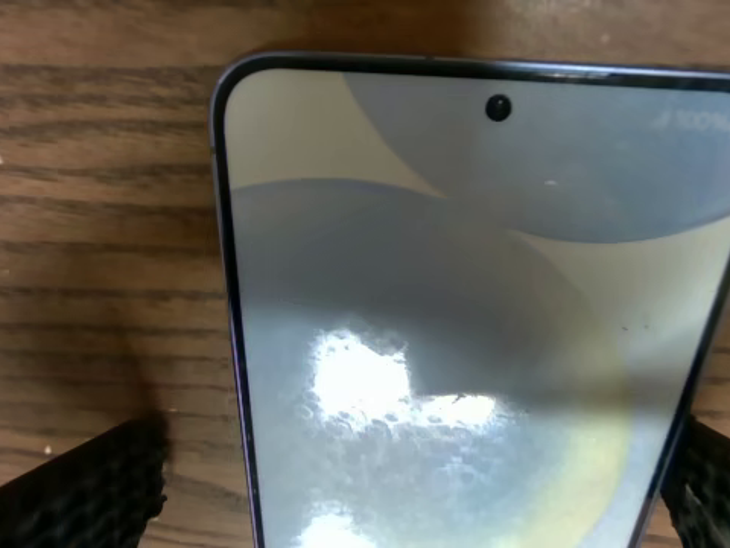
Need depth of the surface at (87, 480) from the camera. [m] ~0.08 m.
So how far away from us is the surface at (666, 492) in this picture? [m] ~0.08 m.
Quick one: the surface at (253, 201) or the surface at (137, 343), which is farther out from the camera? The surface at (137, 343).
Find the distance between the surface at (186, 410) and the camera. [m] ~0.10 m.
How far away from the viewer does the surface at (464, 451) sit? [m] ~0.08 m.
What's the distance from my viewpoint to the surface at (311, 495)? [m] ~0.09 m.
Based on this photo, what's the distance between the surface at (87, 480) and the surface at (137, 343)? [m] ~0.02 m.
